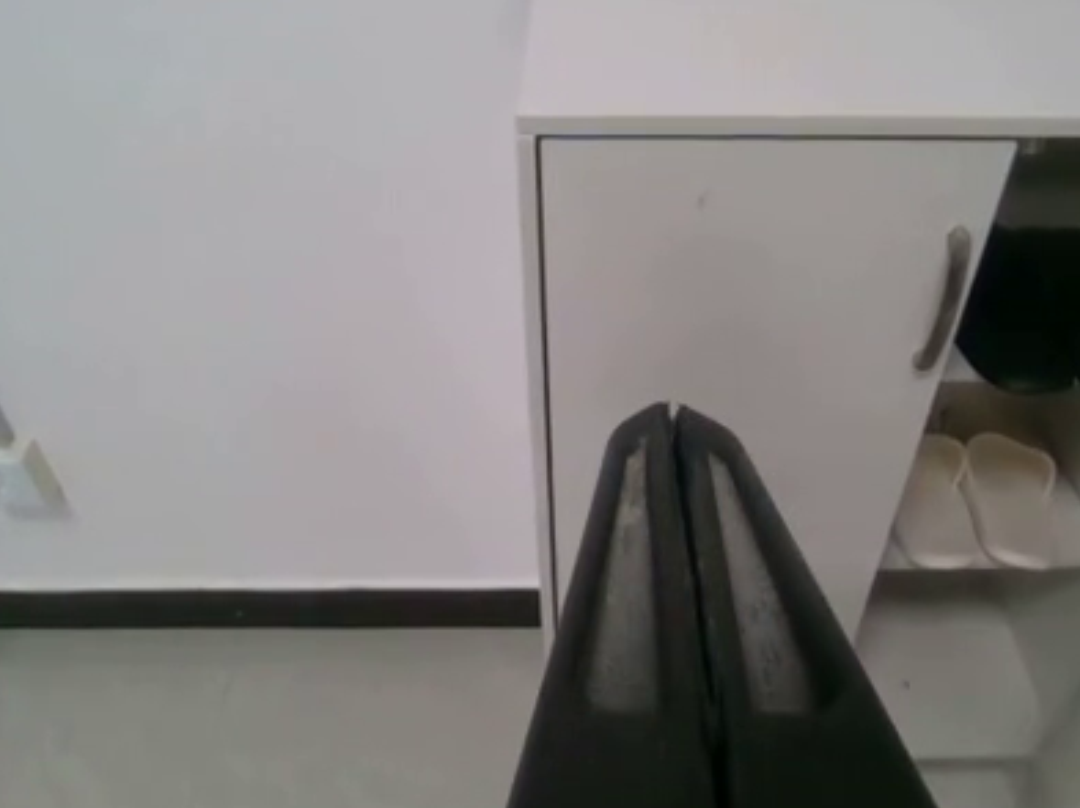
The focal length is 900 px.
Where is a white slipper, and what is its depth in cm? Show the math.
Pixel: (1007, 490)
Edge pixels: (968, 500), (1047, 502)
Span in the image = sqrt((1047 - 968)^2 + (502 - 500)^2) = 79 px
True span ≈ 8.3 cm
Distance = focal length * true span / span in the image = 900 * 8.3 / 79 = 94.6 cm
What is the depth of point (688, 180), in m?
0.50
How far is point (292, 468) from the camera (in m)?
1.07
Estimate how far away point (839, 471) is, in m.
0.67
